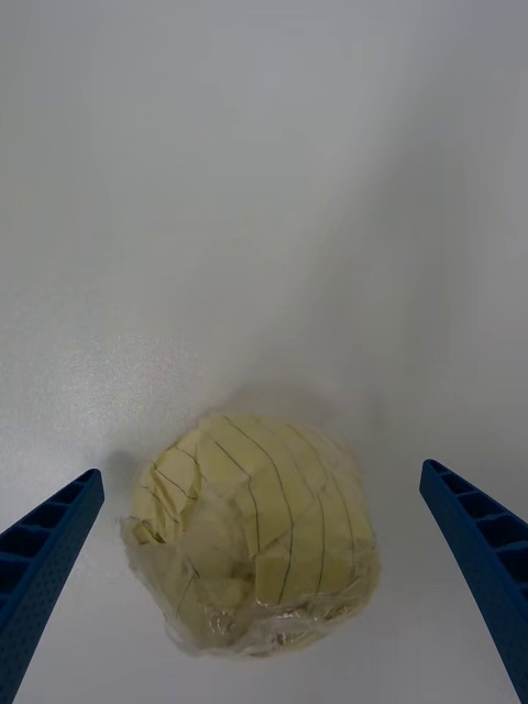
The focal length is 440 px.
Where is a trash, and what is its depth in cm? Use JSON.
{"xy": [257, 527], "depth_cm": 9.6}
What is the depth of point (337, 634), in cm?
15.5
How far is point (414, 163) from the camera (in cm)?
15.3
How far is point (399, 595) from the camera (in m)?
0.16
